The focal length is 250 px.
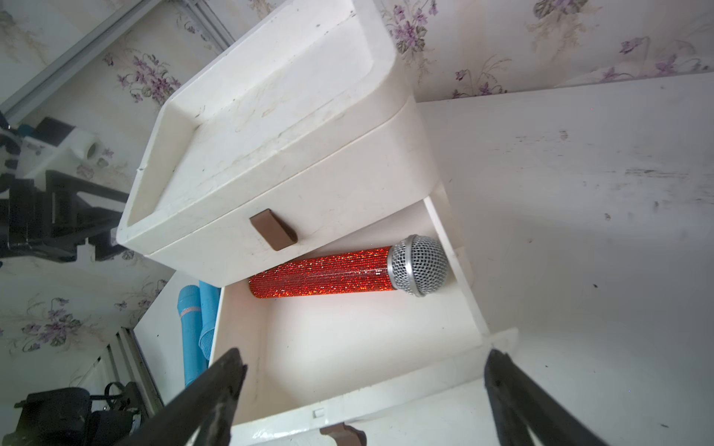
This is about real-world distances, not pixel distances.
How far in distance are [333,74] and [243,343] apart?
0.263 m

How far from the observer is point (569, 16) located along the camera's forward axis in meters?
0.359

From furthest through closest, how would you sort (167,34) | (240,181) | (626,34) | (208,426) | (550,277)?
(167,34), (626,34), (550,277), (240,181), (208,426)

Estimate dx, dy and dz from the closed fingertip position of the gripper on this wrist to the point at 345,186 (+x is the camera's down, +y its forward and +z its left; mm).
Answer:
(-76, 92, 11)

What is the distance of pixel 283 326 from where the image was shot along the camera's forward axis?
29.3cm

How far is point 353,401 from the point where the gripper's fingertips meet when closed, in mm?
89

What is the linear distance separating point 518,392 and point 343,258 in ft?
0.629

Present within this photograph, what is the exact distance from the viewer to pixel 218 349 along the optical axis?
24.4 cm

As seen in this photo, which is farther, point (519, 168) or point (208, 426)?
point (519, 168)

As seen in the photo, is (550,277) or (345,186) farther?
(550,277)

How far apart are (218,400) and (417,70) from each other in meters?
0.593

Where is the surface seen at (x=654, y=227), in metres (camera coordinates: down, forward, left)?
(0.005, 0.253, -0.299)

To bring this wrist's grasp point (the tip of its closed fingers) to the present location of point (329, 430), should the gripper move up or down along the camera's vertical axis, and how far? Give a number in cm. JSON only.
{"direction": "down", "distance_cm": 8.4}

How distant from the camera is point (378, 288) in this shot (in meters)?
0.238

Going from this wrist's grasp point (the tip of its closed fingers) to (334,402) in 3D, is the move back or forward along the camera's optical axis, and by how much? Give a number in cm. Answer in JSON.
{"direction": "forward", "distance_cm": 7.2}

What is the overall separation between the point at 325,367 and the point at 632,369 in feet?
0.884

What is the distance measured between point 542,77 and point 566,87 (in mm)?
52

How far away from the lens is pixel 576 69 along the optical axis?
1.311ft

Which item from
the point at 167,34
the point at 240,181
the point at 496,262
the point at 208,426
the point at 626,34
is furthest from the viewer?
the point at 167,34

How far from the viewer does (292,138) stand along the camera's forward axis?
0.158 m

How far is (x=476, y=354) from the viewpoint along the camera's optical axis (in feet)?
0.471

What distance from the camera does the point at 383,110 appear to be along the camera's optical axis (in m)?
0.151

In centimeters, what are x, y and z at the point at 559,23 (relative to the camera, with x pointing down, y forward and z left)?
(-27.5, 37.1, -29.7)

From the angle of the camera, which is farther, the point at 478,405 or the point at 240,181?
the point at 478,405

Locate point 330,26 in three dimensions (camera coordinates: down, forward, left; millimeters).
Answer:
(-194, 266, 31)

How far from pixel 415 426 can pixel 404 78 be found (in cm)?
30.2

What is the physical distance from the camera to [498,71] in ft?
1.498
